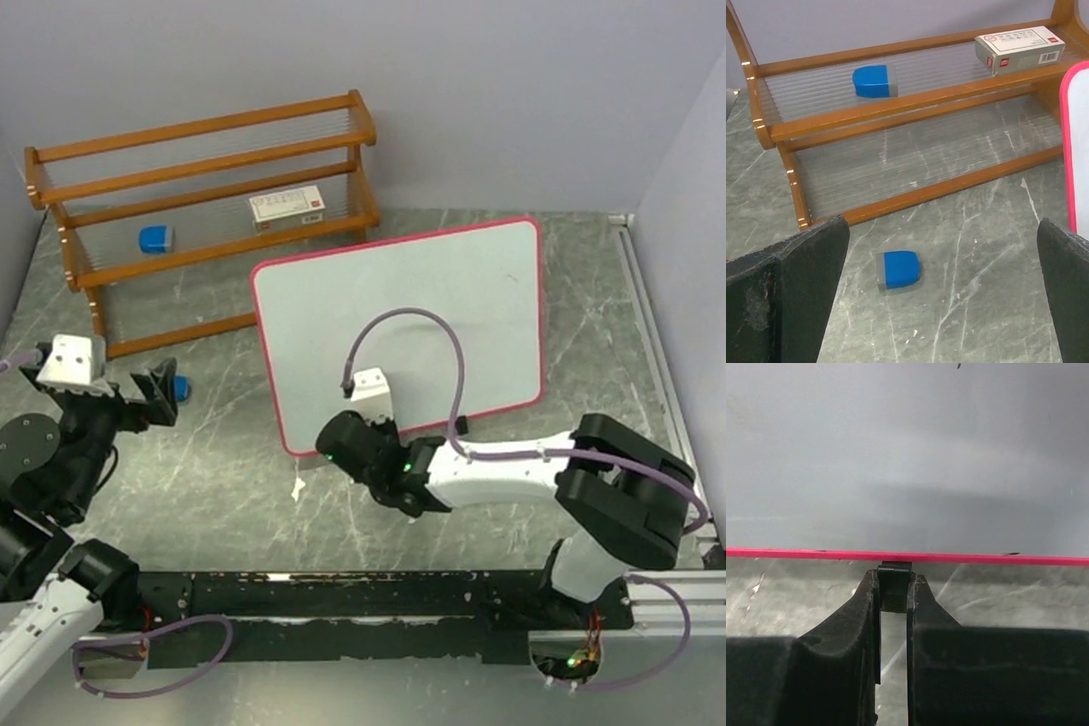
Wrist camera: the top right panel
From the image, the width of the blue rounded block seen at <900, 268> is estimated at 54 mm.
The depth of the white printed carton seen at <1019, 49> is 434 mm.
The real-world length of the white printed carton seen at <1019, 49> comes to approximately 123 mm.
